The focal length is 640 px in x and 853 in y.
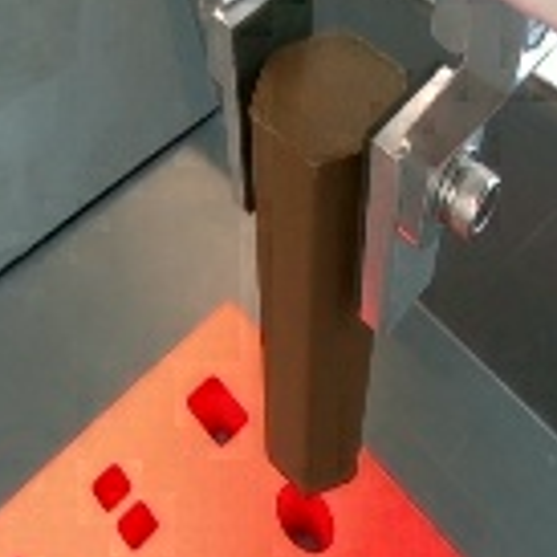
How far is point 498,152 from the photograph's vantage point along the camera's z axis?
387mm

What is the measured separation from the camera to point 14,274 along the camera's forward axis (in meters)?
0.508

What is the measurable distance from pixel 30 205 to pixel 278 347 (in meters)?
0.413

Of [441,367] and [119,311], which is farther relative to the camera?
[119,311]

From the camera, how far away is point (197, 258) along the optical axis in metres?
0.514

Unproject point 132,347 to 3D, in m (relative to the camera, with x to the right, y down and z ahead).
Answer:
(-0.108, 0.039, 0.471)

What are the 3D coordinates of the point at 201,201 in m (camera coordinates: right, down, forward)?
(-0.065, -0.048, 0.546)

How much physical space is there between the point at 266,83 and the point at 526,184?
28.8 centimetres

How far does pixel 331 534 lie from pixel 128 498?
118 mm

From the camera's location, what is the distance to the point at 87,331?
47.8 centimetres

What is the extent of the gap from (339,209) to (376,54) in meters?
0.027

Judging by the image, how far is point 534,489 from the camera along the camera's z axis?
0.408m

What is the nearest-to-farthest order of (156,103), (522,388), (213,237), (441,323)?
(522,388), (441,323), (213,237), (156,103)

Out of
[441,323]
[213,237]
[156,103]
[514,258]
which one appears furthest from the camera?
[156,103]

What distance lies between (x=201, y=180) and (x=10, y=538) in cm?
28.5

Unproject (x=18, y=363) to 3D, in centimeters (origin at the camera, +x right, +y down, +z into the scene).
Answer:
(-19.0, 4.7, 46.5)

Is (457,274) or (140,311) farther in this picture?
(140,311)

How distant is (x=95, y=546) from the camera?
342 mm

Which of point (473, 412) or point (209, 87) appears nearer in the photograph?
point (473, 412)

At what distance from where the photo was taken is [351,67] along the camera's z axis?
13.5 centimetres

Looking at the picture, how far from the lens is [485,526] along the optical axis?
0.396m

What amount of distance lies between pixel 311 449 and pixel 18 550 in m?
0.236

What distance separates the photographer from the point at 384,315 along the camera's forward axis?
0.136 meters
